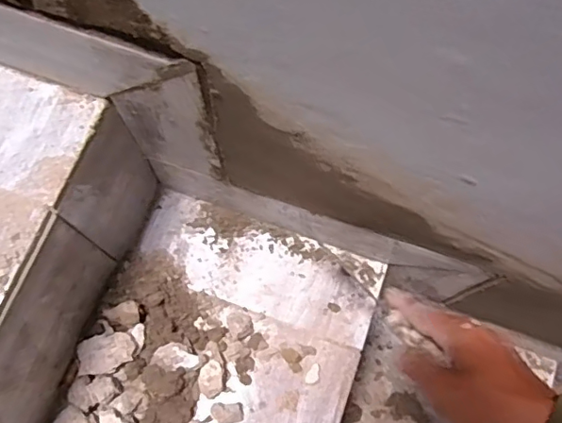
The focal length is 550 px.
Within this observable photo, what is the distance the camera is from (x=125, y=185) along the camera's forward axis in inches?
20.04

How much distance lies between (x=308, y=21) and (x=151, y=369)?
0.38 meters

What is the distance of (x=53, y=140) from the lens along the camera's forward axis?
406 millimetres

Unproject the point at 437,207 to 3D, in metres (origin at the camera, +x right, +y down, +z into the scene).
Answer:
(0.112, -0.003, 0.396)

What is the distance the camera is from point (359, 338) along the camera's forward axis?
0.55 meters

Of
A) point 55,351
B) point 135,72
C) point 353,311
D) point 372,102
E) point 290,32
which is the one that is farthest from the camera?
point 353,311

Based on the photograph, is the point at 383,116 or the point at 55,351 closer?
the point at 383,116

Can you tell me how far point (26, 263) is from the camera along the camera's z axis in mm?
383

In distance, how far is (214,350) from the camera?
0.52 m

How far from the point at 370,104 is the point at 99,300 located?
35.4 cm

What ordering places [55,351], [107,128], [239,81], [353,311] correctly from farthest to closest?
[353,311], [55,351], [107,128], [239,81]

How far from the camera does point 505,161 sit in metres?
0.31

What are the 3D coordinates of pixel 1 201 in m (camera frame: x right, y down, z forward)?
(-0.199, -0.007, 0.392)

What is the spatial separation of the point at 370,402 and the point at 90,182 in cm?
46.4

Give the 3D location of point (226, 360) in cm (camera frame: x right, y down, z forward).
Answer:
(-5.3, 14.5, 53.8)

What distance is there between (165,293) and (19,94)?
0.23 m

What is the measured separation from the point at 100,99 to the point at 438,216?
0.27 metres

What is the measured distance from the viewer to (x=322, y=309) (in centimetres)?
56.1

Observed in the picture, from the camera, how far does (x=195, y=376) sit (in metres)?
0.53

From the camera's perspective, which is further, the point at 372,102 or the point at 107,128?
the point at 107,128

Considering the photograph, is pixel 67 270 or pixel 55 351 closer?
pixel 67 270

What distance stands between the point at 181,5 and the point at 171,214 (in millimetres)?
335

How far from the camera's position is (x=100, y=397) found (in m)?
0.51
